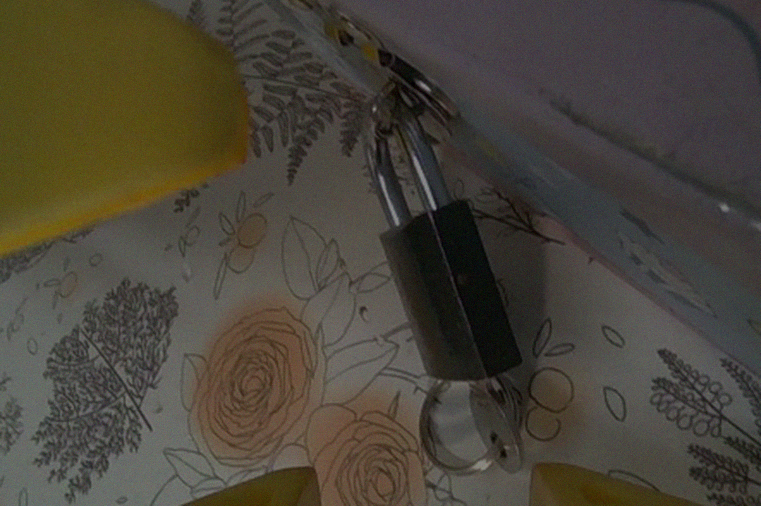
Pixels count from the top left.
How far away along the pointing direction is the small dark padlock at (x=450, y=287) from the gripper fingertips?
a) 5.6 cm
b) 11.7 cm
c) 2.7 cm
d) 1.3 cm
c
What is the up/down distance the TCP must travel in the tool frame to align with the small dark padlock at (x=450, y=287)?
1.9 cm up.
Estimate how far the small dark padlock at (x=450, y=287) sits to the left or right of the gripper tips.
0.5 cm to the right.
